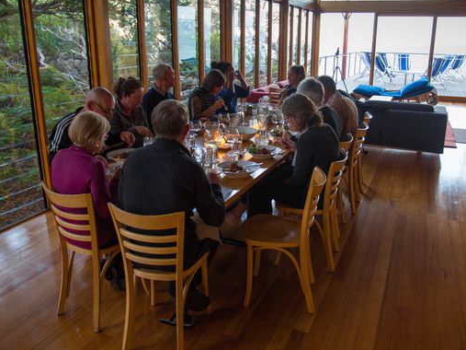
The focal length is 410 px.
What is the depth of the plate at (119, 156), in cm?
290.2
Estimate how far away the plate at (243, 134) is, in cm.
360.4
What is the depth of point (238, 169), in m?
2.70
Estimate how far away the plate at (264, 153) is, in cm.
306.8
